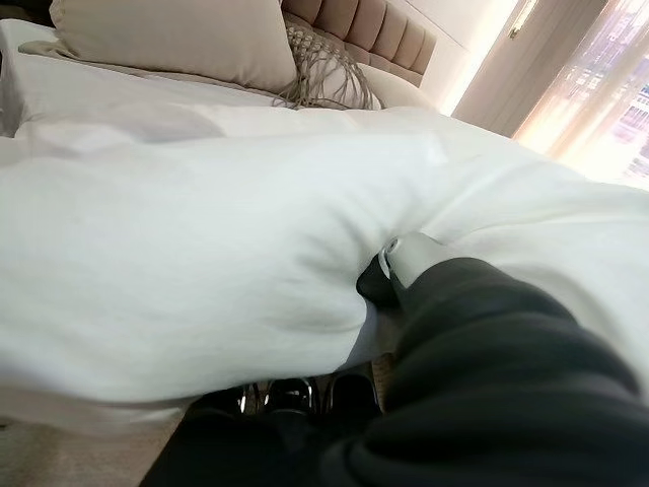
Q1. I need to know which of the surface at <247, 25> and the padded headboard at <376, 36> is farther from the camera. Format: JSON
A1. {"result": "padded headboard at <376, 36>"}

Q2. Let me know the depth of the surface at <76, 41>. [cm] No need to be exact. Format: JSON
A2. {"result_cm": 56}

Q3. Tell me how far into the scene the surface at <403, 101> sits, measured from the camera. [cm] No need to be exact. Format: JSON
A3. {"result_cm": 126}

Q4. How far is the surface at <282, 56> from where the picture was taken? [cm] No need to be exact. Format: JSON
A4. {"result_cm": 88}

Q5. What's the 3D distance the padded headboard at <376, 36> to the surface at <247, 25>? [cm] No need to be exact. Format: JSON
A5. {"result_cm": 80}

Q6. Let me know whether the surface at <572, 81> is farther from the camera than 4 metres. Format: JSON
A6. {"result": false}

